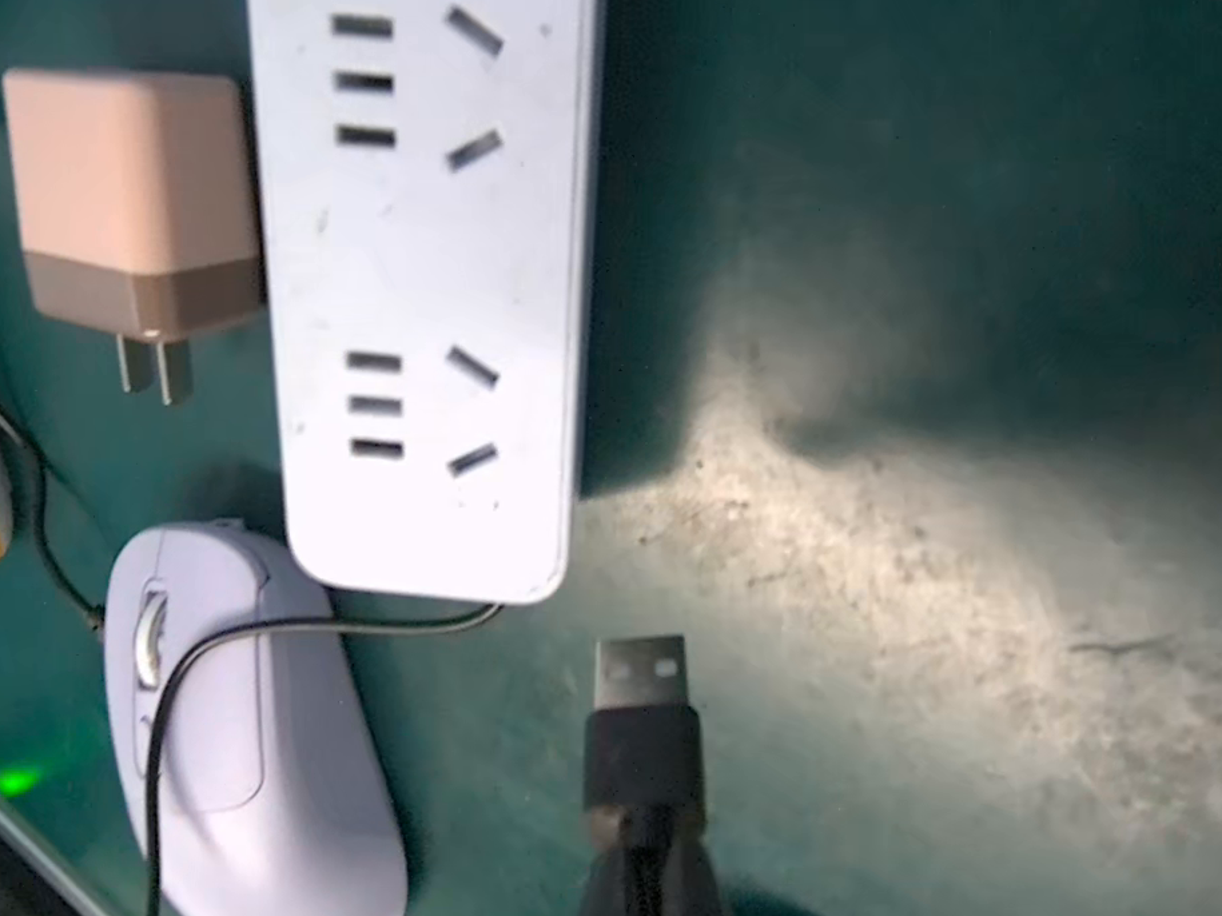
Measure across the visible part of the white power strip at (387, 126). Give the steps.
Actual span: about 4.6 cm
Edge pixels: (257, 126), (594, 126)
Span in the image = 594 - 257 = 337 px
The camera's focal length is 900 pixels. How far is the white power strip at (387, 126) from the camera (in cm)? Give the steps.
Distance = focal length * actual span / span in the image = 900 * 4.6 / 337 = 12.3 cm
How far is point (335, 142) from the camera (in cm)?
11.8
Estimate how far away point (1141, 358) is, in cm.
11.6
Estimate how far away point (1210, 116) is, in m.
0.106
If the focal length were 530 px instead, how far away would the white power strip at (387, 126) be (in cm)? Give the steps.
Distance = focal length * actual span / span in the image = 530 * 4.6 / 337 = 7.2 cm
